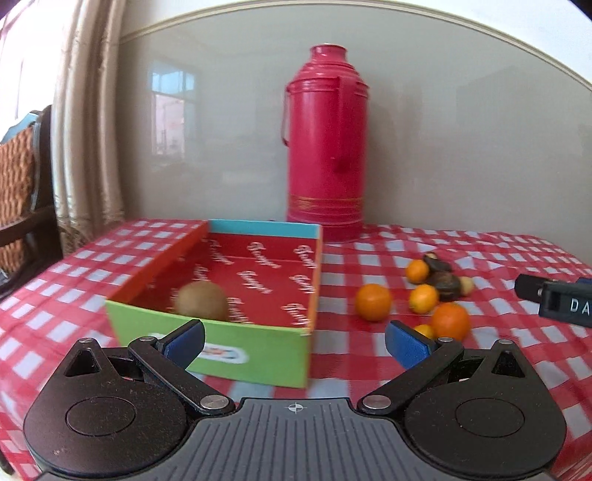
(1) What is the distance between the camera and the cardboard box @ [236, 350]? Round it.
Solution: The depth is 17 centimeters.
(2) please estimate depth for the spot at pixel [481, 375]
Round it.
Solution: About 6 centimeters from the camera.
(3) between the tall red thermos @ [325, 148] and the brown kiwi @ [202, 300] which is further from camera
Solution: Probably the tall red thermos.
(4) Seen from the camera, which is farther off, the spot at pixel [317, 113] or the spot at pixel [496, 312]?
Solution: I'd go with the spot at pixel [317, 113].
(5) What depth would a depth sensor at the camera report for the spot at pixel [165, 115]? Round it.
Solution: The camera is 55 centimeters from the spot at pixel [165, 115].
